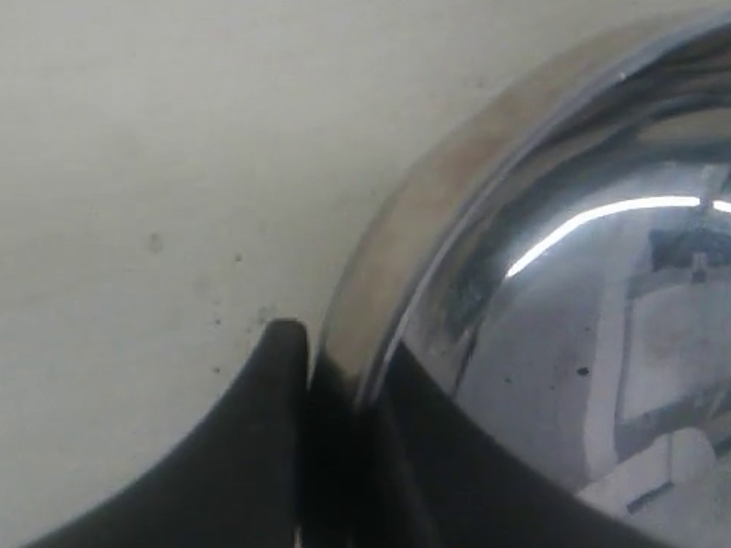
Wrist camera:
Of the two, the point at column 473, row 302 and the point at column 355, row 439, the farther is the point at column 473, row 302.
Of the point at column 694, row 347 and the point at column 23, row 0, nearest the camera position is the point at column 23, row 0.
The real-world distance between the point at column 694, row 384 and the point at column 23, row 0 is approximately 6 inches.
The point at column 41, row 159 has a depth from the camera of 5 inches.
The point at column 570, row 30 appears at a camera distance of 7 inches.
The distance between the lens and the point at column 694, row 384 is 6 inches.
